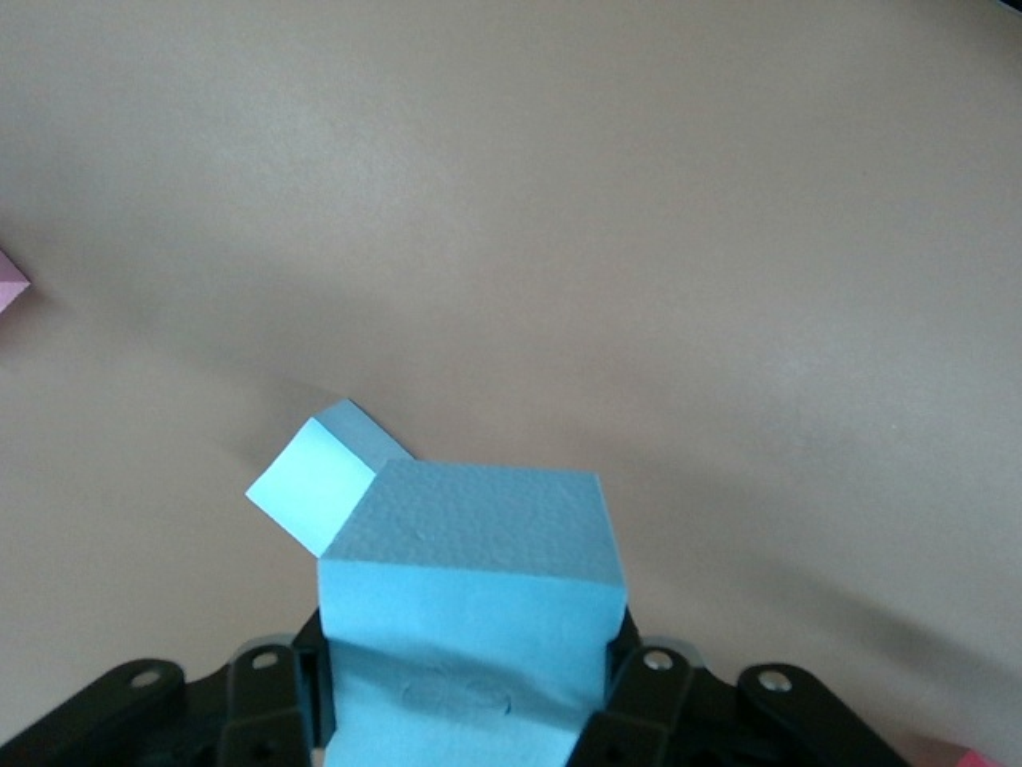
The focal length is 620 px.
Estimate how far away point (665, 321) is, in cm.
37.1
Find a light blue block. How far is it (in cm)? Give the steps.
Location: (473, 598)
Endpoints: (321, 614), (621, 614)
Span in the image = 621 - 321 = 300 px
Actual span ≈ 5.8 cm
Depth = focal length * actual span / span in the image = 620 * 5.8 / 300 = 12.0 cm
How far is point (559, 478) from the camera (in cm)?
16.2
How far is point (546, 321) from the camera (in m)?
0.373
